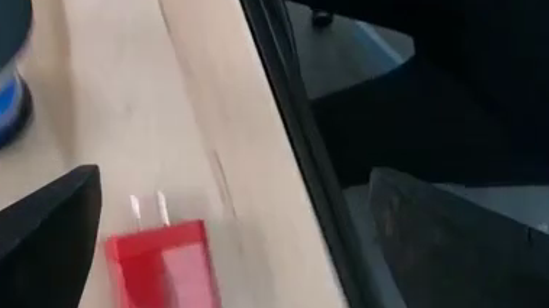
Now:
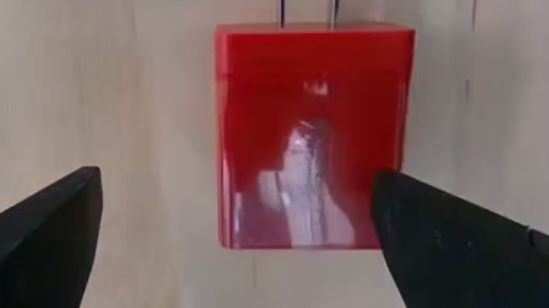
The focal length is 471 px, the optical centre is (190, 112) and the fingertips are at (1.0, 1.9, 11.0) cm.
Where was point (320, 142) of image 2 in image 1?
[174, 288]
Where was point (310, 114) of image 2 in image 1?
[164, 273]
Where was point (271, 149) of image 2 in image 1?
[149, 298]
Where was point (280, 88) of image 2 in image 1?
[146, 262]
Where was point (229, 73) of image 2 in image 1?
[120, 259]
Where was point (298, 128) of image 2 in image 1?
[161, 283]
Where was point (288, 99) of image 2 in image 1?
[152, 266]
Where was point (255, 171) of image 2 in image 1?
out of view
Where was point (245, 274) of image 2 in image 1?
out of view
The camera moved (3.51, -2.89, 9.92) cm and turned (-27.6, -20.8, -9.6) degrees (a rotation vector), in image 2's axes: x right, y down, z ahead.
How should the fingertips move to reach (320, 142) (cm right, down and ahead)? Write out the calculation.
Same point in image 1: (174, 288)
Lens distortion: small
With the camera's turn undone = (174, 288) rotated by (27.6, 20.8, 9.6) degrees = (339, 64)
Parallax in y = 64 - 142 = -78 px
Pixels from centre = 64 - 112 = -48 px
Depth = (focal length * move down - pixels from centre * move ahead) / parallax = (471 * (-2.89) - (-48) * 9.92) / (-78) = (-1361.19 - (-476.16)) / (-78) = -885.03 / (-78) = 11.3 cm
Right of the camera = (x - centre x) * depth / focal length = (320 - 190) * 11.3 / 471 = 3.1 cm
Down from the camera = (y - centre y) * depth / focal length = (142 - 112) * 11.3 / 471 = 0.7 cm
Offset = (right, down, depth) - fingertips = (3.1, 0.7, 11.3) - (1.0, 1.9, 11.0) = (2.1, -1.2, 0.3) cm
Between the fingers? maybe
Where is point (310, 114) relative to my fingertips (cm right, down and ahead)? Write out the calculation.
Same point in image 1: (164, 273)
Lens distortion: small
With the camera's turn undone = (164, 273) rotated by (27.6, 20.8, 9.6) degrees = (332, 48)
Parallax in y = 48 - 114 = -66 px
Pixels from centre = 48 - 112 = -64 px
Depth = (focal length * move down - pixels from centre * move ahead) / parallax = (471 * (-2.89) - (-64) * 9.92) / (-66) = (-1361.19 - (-634.88)) / (-66) = -726.31 / (-66) = 11.0 cm
Right of the camera = (x - centre x) * depth / focal length = (310 - 190) * 11.0 / 471 = 2.8 cm
Down from the camera = (y - centre y) * depth / focal length = (114 - 112) * 11.0 / 471 = 0.0 cm
Offset = (right, down, depth) - fingertips = (2.8, 0.0, 11.0) - (1.0, 1.9, 11.0) = (1.8, -1.9, 0.0) cm
Between the fingers? maybe
